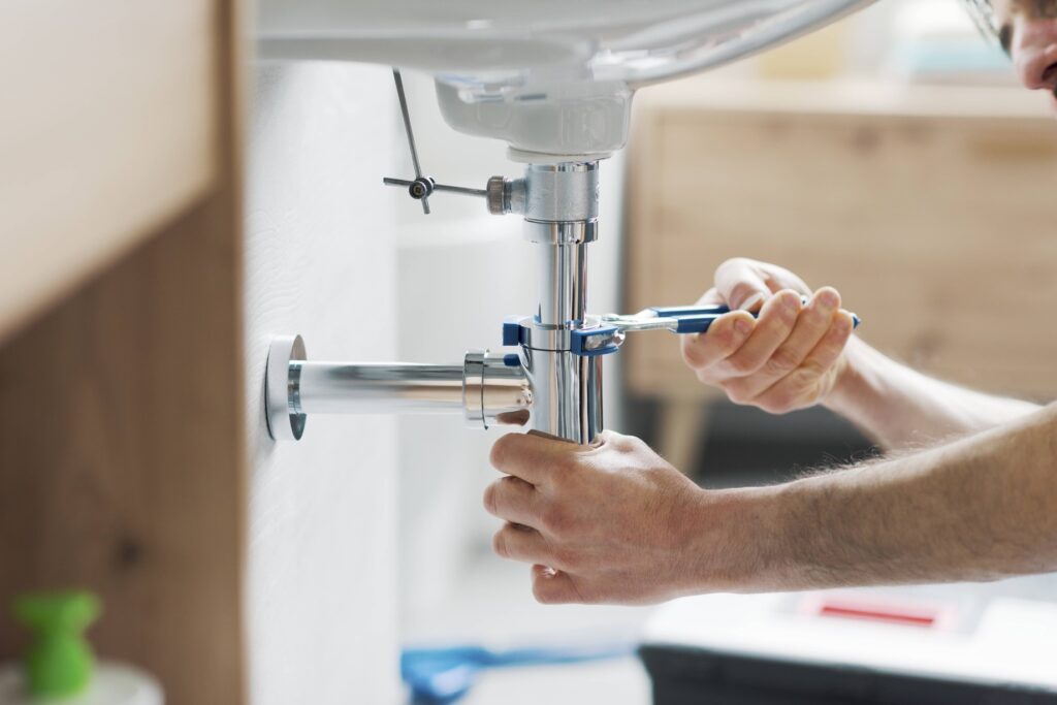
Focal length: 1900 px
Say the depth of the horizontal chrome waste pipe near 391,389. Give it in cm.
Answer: 120.5 cm.
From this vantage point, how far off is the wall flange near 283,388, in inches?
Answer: 47.7 in.
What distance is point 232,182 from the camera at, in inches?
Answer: 36.4 in.
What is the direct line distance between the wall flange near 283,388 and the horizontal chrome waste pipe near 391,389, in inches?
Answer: 2.7 in.
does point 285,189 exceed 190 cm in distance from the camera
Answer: Nope.
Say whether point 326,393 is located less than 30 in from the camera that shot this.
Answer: Nope.
